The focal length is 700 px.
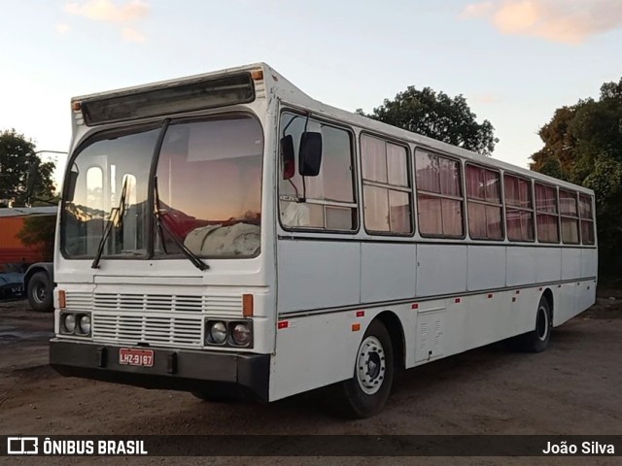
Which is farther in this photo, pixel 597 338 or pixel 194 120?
pixel 597 338

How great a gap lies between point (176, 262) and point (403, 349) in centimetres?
280

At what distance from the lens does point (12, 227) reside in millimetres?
24219

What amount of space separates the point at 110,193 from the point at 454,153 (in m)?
4.41

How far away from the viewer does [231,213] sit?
5637mm

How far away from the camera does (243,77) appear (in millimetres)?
5629

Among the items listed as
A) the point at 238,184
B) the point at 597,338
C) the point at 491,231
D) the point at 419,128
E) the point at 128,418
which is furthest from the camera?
the point at 419,128

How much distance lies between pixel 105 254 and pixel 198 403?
2.12 metres

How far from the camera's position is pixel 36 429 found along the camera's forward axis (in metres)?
6.39

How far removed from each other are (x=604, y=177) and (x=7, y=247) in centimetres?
2005

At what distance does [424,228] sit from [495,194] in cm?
250

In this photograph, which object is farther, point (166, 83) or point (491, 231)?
point (491, 231)

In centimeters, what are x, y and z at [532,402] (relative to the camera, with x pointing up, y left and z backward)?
(-185, -241, -764)

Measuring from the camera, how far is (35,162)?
734 cm

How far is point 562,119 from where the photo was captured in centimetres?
3353

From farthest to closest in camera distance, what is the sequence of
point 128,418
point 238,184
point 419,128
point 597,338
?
point 419,128 → point 597,338 → point 128,418 → point 238,184

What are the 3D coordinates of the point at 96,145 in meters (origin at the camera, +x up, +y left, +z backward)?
(0.81, 1.97, -6.44)

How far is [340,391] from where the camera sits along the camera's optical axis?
21.1 ft

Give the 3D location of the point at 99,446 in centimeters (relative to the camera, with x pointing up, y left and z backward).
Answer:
(-179, 177, -589)

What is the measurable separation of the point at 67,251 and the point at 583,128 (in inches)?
865

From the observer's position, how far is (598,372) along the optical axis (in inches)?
371

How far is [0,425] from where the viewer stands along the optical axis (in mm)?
6586

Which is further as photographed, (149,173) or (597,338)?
(597,338)
